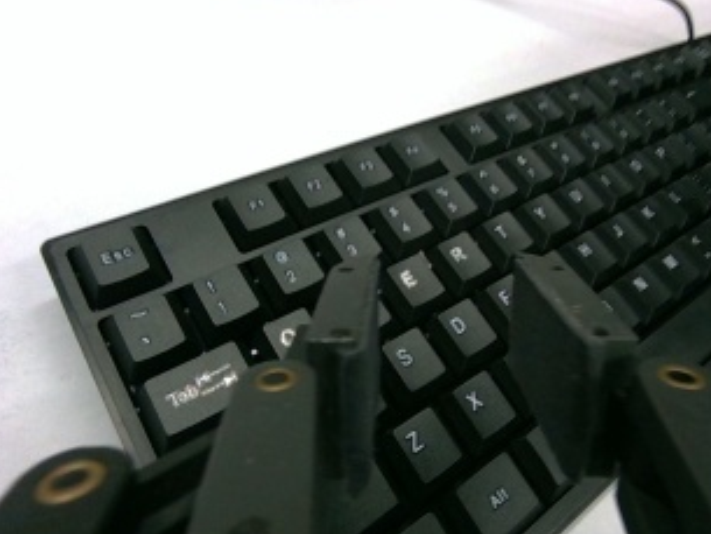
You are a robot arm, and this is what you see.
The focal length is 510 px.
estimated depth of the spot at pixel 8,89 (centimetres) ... 18
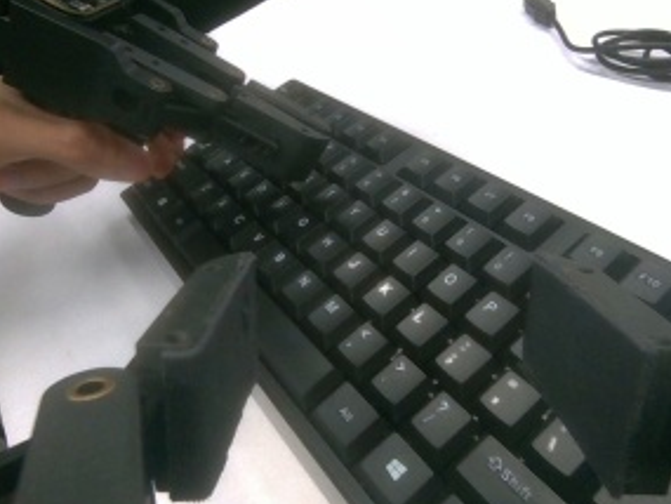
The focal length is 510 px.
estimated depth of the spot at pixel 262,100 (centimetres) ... 21
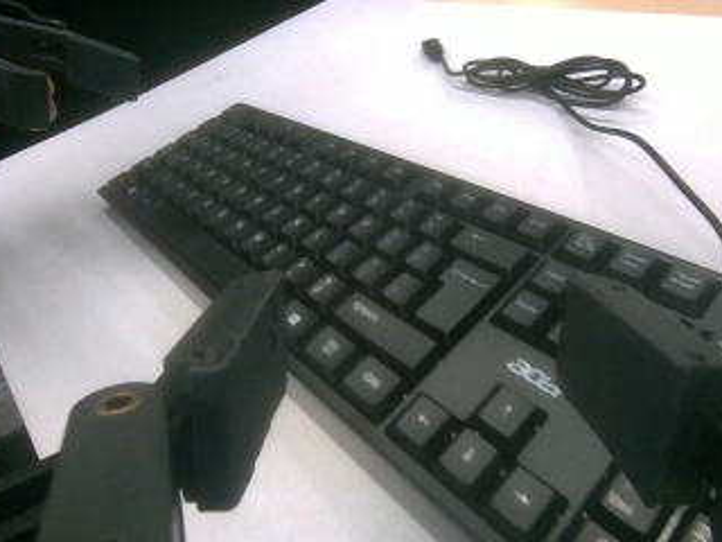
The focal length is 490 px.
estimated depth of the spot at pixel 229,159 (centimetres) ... 32
